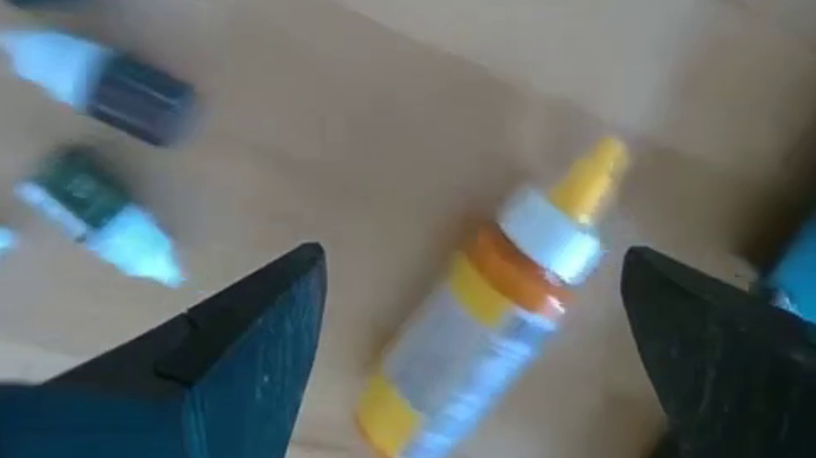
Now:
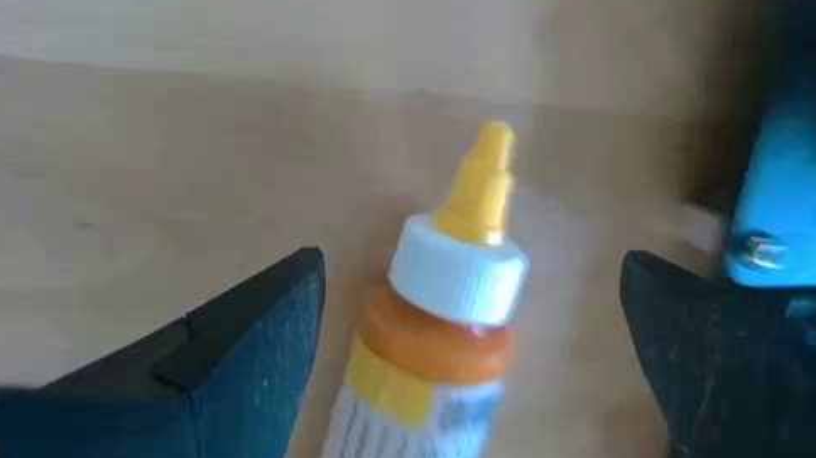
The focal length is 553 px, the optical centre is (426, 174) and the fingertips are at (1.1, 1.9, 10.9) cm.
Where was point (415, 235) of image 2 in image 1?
[528, 196]
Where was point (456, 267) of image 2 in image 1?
[551, 229]
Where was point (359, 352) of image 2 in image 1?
[462, 264]
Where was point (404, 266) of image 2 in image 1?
[517, 216]
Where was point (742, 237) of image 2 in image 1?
[771, 288]
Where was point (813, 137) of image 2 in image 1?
out of view
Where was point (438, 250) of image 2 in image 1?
[542, 213]
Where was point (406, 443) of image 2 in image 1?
[474, 336]
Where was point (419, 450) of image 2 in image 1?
[485, 343]
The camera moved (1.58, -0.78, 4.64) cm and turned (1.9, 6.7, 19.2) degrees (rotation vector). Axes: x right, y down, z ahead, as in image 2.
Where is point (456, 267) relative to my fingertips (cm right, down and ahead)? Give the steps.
Match in image 1: (551, 229)
Lens distortion: small
Corrected for the turn = (551, 229) rotated by (-1.9, -6.7, -19.2) degrees = (500, 213)
Disparity in y = 213 − 267 = -54 px
Pixels from centre = 213 − 174 = 39 px
Depth = (focal length × move down − pixels from centre × move ahead) ÷ disparity = (553 × (-0.78) − 39 × 4.64) ÷ (-54) = (-431.34 − 180.96) ÷ (-54) = -612.3 ÷ (-54) = 11.3 cm
Right of the camera = (x − centre x) × depth ÷ focal length = (456 − 426) × 11.3 ÷ 553 = 0.6 cm
Down from the camera = (y − centre y) × depth ÷ focal length = (267 − 174) × 11.3 ÷ 553 = 1.9 cm
Offset = (right, down, depth) − fingertips = (0.6, 1.9, 11.3) − (1.1, 1.9, 10.9) = (-0.5, 0.0, 0.4) cm
If I closed now, would that point be between the fingertips? yes
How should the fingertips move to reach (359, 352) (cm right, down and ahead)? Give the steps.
Match in image 1: (462, 264)
Lens distortion: small
Corrected for the turn = (462, 264) rotated by (-1.9, -6.7, -19.2) degrees = (429, 276)
Disparity in y = 276 − 352 = -76 px
Pixels from centre = 276 − 174 = 102 px
Depth = (focal length × move down − pixels from centre × move ahead) ÷ disparity = (553 × (-0.78) − 102 × 4.64) ÷ (-76) = (-431.34 − 473.28) ÷ (-76) = -904.62 ÷ (-76) = 11.9 cm
Right of the camera = (x − centre x) × depth ÷ focal length = (359 − 426) × 11.9 ÷ 553 = -1.4 cm
Down from the camera = (y − centre y) × depth ÷ focal length = (352 − 174) × 11.9 ÷ 553 = 3.8 cm
Offset = (right, down, depth) − fingertips = (-1.4, 3.8, 11.9) − (1.1, 1.9, 10.9) = (-2.5, 1.9, 1.0) cm
If I closed now, would that point be between the fingertips? no
